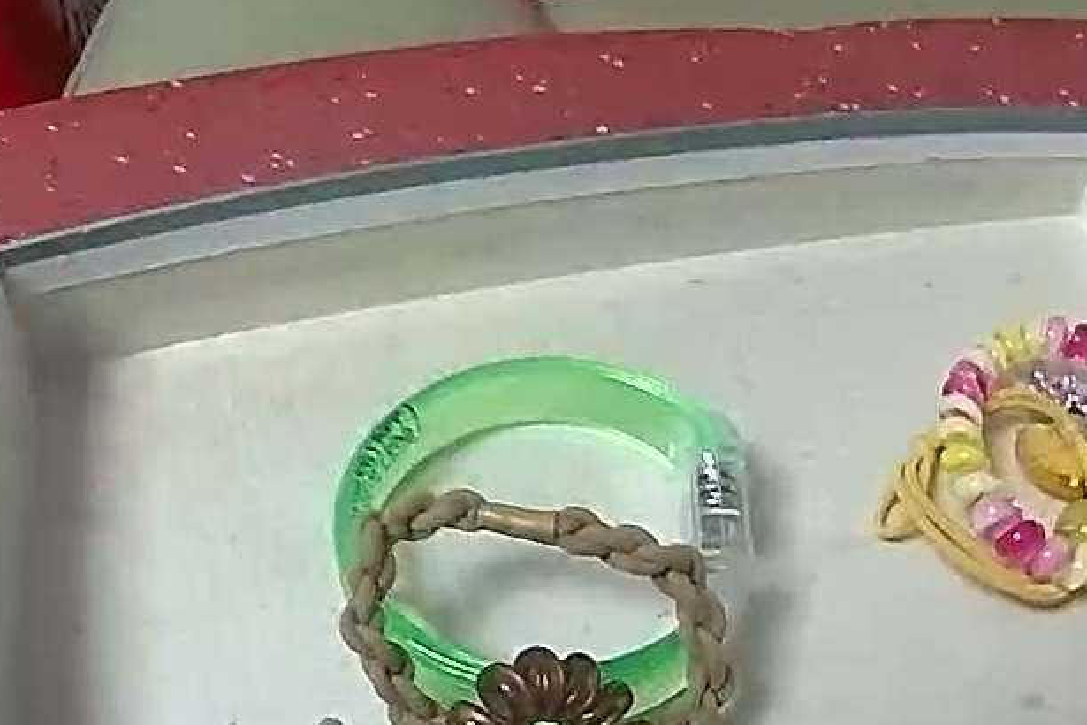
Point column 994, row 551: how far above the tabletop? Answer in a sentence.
Its height is 1.5 cm.

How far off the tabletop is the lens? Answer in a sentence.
The camera is at 16.3 cm.

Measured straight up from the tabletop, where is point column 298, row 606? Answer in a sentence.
It's 0.0 cm up.

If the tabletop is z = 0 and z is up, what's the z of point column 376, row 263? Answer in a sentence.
It's 1.6 cm up.

